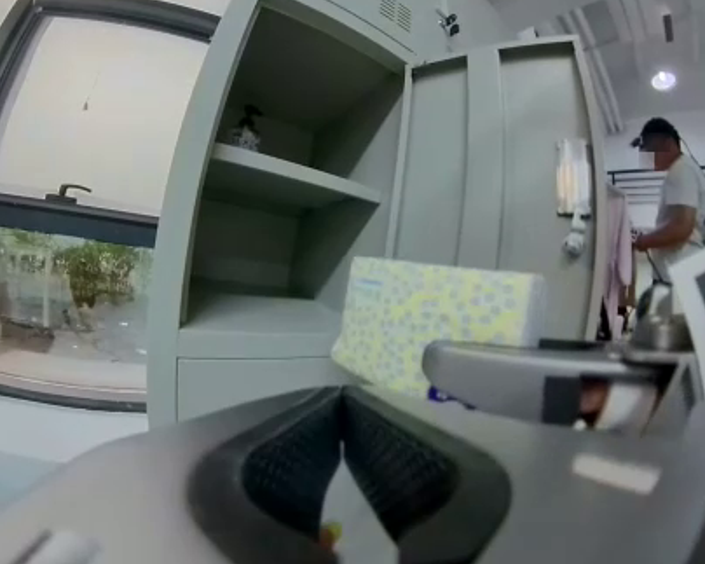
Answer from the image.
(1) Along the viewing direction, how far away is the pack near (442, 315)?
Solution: 5.7 inches
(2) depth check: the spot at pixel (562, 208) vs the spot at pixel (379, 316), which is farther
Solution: the spot at pixel (562, 208)
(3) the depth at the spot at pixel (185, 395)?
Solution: 8.9 inches
